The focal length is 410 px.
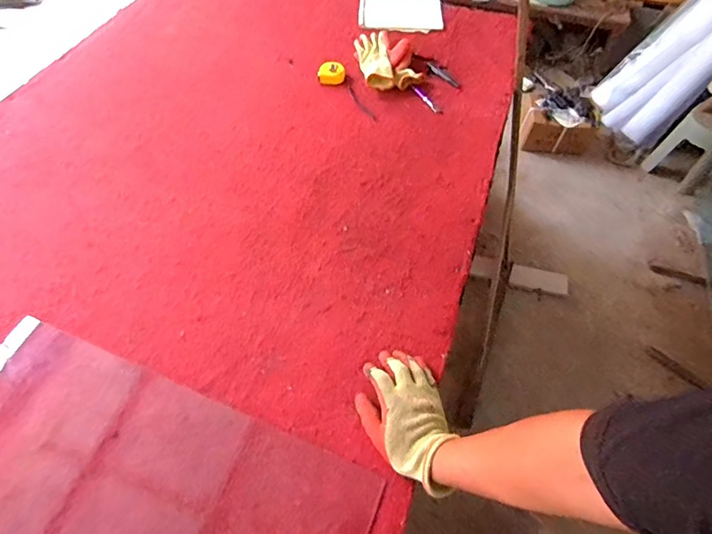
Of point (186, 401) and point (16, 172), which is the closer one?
point (186, 401)

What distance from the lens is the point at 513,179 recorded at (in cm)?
140.7

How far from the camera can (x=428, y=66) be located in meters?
1.145

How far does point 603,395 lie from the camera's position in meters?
1.522

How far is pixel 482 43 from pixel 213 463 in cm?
123.7

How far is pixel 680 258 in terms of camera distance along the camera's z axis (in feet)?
6.232

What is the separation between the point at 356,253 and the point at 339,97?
497mm

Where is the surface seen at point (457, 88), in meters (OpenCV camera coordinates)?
(0.272, -0.477, 1.103)

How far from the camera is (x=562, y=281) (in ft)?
5.850

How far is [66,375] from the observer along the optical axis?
0.672 metres

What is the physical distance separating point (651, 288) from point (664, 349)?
0.298 metres

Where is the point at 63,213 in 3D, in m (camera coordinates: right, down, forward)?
(-0.611, -0.111, 0.853)

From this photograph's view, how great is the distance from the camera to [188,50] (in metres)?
1.162

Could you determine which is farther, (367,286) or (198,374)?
(367,286)

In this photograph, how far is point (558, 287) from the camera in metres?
1.760

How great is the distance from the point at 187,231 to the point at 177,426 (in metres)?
0.388

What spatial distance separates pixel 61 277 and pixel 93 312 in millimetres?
112

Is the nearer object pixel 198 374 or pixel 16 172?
pixel 198 374

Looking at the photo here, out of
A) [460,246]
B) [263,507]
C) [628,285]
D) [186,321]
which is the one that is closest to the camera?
[263,507]

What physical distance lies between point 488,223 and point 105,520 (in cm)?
168.1

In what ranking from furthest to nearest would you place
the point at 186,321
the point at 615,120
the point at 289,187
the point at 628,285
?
the point at 615,120
the point at 628,285
the point at 289,187
the point at 186,321

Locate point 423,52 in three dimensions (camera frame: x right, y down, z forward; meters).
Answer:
(0.200, -0.632, 1.212)

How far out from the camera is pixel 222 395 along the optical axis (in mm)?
666
